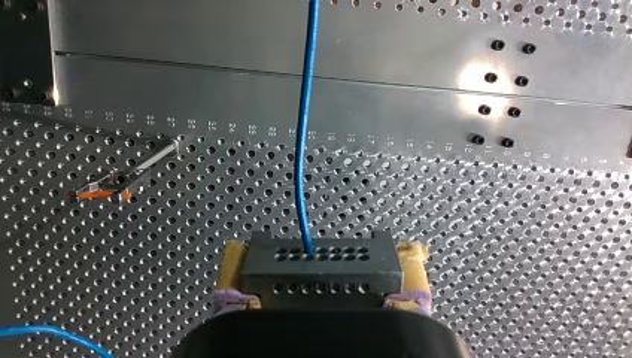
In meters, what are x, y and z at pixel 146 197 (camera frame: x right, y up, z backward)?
(-0.178, -0.006, -0.468)

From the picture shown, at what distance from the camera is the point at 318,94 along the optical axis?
17.25 inches

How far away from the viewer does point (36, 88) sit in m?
0.428

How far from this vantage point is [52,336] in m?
0.515

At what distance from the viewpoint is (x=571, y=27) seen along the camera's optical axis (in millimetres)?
422

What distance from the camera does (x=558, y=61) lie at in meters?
0.432

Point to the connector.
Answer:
(321, 273)

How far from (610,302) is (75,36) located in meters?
0.628

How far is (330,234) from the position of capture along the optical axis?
0.484m

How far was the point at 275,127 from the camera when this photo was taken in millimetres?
448

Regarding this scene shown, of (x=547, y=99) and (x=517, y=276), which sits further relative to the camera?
(x=517, y=276)

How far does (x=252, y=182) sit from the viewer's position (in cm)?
46.5

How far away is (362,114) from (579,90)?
211 millimetres

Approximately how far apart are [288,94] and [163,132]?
0.130 metres

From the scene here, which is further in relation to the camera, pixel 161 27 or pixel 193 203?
pixel 193 203

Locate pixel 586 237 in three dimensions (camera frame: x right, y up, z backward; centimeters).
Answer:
(29.1, -5.0, -48.8)

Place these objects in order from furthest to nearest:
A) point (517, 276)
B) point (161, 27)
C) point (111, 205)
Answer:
point (517, 276)
point (111, 205)
point (161, 27)

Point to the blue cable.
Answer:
[303, 134]
